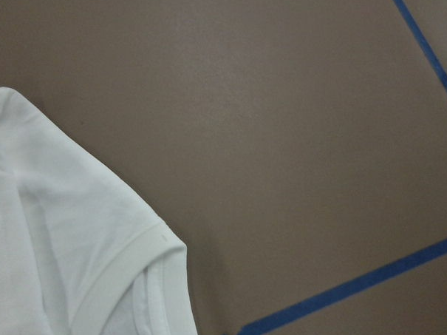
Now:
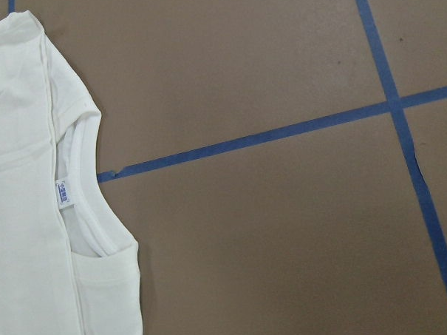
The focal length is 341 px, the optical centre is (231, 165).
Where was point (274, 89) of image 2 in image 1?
[407, 203]
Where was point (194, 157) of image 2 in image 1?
[339, 299]
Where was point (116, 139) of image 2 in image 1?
[219, 285]
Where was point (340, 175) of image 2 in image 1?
out of view
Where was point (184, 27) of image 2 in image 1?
[278, 126]
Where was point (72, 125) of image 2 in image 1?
[143, 271]
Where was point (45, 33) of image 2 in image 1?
[53, 123]
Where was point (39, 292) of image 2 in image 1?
out of view
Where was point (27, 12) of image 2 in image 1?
[15, 89]
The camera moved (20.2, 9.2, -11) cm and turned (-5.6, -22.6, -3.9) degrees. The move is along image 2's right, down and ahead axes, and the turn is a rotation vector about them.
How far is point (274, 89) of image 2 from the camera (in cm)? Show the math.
In image 1: (407, 203)
Lens distortion: small
Without the rotation = (407, 203) rotated by (5.6, 22.6, 3.9) degrees = (629, 199)
Disparity in x = 629 - 274 = 355 px
Pixels from centre = 629 - 231 = 398 px
Depth = (focal length * move right - pixels from centre * move ahead) / disparity = (341 * 20.2 - 398 * (-11)) / 355 = (6888.2 - (-4378)) / 355 = 11266.2 / 355 = 31.7 cm
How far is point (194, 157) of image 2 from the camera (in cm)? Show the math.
In image 1: (339, 299)
Lens distortion: small
Without the rotation = (339, 299) rotated by (5.6, 22.6, 3.9) degrees = (499, 301)
Disparity in x = 499 - 194 = 305 px
Pixels from centre = 499 - 231 = 268 px
Depth = (focal length * move right - pixels from centre * move ahead) / disparity = (341 * 20.2 - 268 * (-11)) / 305 = (6888.2 - (-2948)) / 305 = 9836.2 / 305 = 32.2 cm
